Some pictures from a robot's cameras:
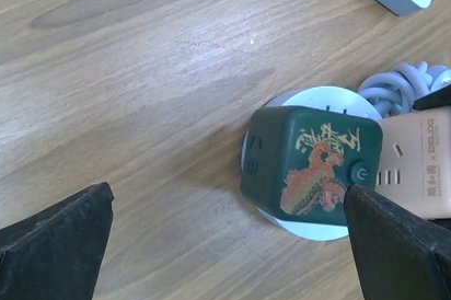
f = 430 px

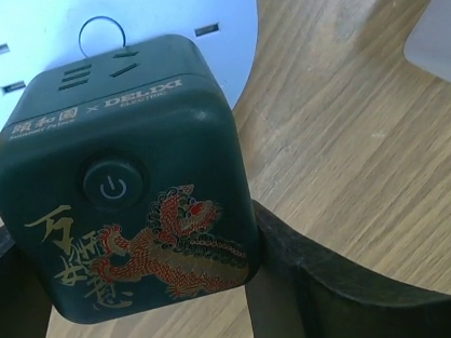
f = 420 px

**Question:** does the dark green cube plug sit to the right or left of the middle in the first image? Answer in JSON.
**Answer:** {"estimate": "right"}

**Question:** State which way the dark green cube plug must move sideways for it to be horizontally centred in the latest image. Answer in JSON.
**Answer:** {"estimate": "right"}

